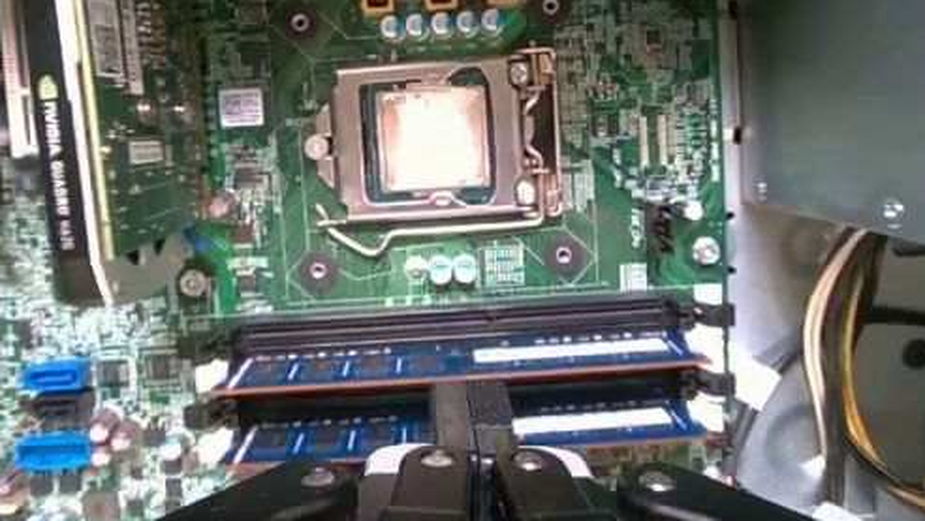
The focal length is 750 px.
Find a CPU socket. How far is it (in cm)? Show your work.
Position in the image: (450, 145)
Edges: (318, 166), (557, 142)
Span in pixels = √((557 − 318)² + (166 − 142)²) = 240 px
True span ≈ 7.3 cm
Distance from the camera = focal length × true span ÷ span in pixels = 750 × 7.3 ÷ 240 = 22.8 cm
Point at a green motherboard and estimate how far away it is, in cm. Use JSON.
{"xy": [491, 15], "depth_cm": 21.6}
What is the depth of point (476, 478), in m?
0.124
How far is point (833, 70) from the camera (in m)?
0.178
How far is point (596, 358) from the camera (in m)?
0.201
